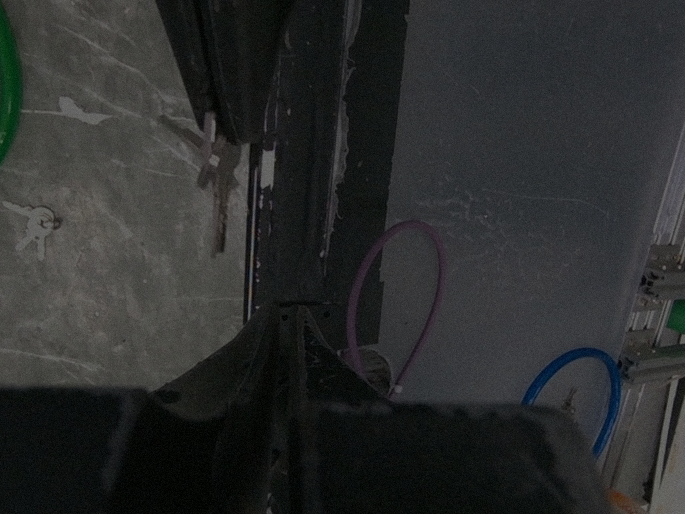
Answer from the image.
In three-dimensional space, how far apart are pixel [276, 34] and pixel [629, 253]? Somewhere around 0.607 meters.
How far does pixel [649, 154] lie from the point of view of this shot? Its depth is about 0.557 meters.
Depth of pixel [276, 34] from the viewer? Pixel [276, 34] sits about 0.111 meters away.
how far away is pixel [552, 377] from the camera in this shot About 0.593 meters.
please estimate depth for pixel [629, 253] 0.592 meters.
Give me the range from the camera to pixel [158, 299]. Looks like 0.364 meters.
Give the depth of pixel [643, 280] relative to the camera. Roughly 0.619 meters from the viewpoint.
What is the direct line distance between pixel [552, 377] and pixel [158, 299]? 0.483 meters or so.
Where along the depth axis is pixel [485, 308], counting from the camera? 0.514 meters, roughly.
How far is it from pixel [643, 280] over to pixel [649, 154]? Straight line: 0.163 meters.
